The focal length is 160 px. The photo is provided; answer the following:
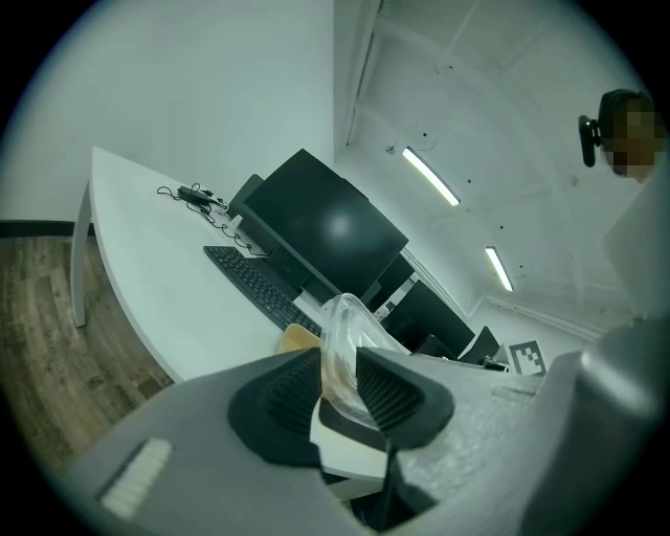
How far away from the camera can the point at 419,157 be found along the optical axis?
1.782 metres

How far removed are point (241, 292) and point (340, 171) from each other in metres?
3.357

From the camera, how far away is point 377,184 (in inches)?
115.77

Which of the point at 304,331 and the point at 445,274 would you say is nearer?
the point at 304,331

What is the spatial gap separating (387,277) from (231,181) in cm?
174.4

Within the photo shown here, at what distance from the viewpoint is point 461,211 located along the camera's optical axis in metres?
2.329

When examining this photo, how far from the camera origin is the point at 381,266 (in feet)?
1.714

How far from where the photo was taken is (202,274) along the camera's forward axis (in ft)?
0.872

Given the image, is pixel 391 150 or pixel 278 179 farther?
pixel 391 150

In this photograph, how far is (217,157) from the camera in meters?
1.009

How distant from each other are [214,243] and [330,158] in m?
3.139

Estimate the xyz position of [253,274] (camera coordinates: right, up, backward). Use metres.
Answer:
(-0.226, -0.016, -0.409)

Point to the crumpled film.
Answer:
[345,340]

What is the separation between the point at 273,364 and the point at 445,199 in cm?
334.4

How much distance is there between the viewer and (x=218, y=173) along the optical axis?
1.133 meters

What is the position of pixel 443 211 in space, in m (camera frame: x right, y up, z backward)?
(2.102, 1.114, -2.645)

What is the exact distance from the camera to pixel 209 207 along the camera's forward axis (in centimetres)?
51.4

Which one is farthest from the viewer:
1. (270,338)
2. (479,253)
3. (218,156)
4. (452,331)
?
(479,253)
